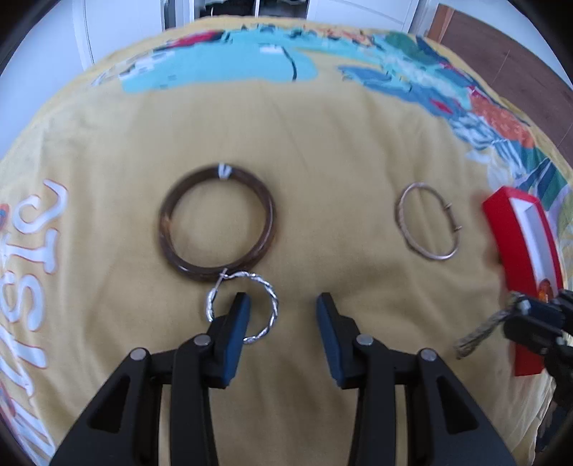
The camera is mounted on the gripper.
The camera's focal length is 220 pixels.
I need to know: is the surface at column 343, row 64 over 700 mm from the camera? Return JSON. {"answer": false}
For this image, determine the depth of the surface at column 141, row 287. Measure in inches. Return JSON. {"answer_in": 4.0}
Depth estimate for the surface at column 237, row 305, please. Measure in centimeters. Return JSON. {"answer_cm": 9.9}
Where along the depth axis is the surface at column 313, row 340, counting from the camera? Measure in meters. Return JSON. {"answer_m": 0.104}
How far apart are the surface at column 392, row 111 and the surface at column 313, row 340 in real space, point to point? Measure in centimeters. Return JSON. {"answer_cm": 27.1}
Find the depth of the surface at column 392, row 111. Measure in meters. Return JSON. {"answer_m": 0.217}
